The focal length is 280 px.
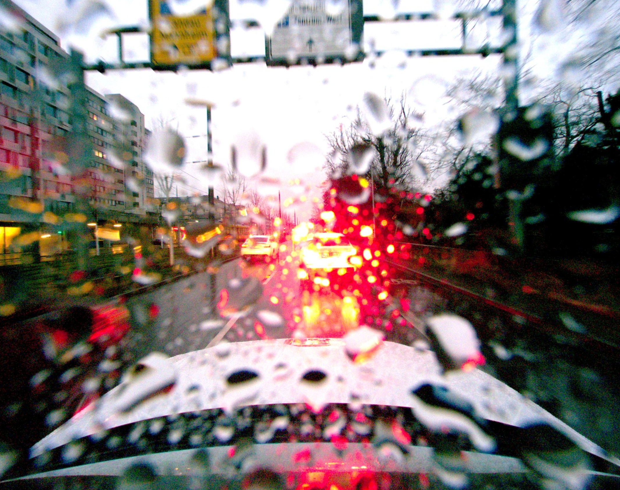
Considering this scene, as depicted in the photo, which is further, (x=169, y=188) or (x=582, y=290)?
(x=169, y=188)

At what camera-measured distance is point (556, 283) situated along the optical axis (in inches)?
215

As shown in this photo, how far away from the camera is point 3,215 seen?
3384cm

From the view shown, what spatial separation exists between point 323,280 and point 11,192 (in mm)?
47161

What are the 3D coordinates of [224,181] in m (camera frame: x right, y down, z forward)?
(-6.76, -4.88, 21.82)

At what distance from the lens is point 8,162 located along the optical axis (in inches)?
1355

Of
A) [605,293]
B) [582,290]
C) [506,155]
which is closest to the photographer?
[605,293]

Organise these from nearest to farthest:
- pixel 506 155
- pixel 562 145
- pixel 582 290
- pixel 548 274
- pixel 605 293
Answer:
pixel 605 293 < pixel 582 290 < pixel 548 274 < pixel 506 155 < pixel 562 145

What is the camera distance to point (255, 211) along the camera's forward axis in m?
31.9

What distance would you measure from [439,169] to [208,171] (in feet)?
42.8

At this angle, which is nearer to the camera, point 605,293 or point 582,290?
point 605,293

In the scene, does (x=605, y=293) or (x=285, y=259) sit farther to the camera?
(x=285, y=259)

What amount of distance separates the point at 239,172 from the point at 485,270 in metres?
18.4

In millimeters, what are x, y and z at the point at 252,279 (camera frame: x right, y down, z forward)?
(-3016, 1768, 14746)

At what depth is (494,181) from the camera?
6844 millimetres

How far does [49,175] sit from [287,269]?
50191 mm

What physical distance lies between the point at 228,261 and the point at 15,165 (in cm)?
4122

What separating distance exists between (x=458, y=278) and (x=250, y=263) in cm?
977

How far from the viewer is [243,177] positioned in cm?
2193

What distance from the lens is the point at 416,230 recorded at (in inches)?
759

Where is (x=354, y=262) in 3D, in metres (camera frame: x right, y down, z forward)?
(1.27, 0.50, 8.36)

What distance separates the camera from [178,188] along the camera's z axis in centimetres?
1223

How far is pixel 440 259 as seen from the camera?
10.2m
